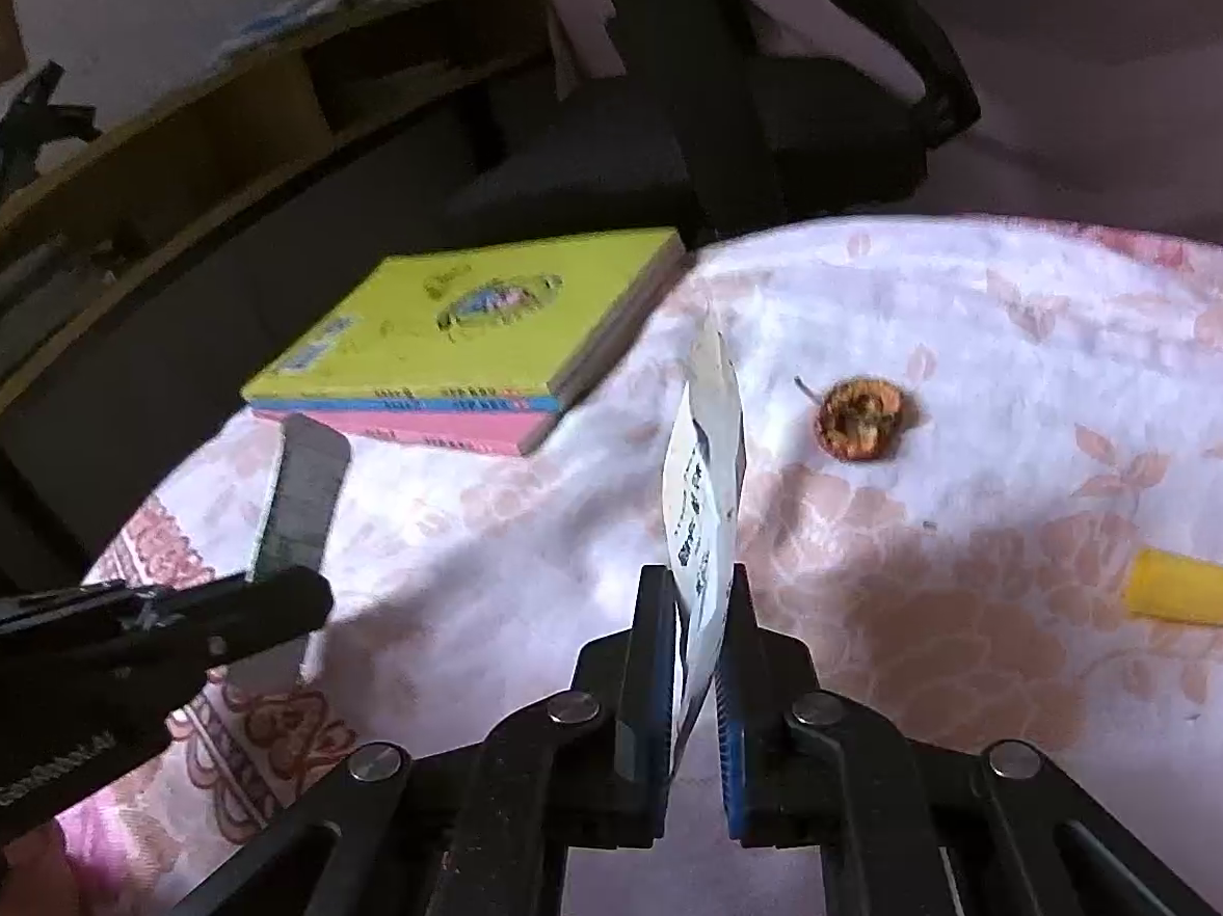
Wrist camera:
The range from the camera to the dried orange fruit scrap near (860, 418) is 18cm.
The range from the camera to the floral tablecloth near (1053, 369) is 17cm.
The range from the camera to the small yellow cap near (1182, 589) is 11cm.
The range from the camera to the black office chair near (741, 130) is 40cm.
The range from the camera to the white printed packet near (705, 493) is 10cm.
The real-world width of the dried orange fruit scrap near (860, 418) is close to 3cm.
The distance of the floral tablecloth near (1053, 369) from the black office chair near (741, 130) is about 29cm.
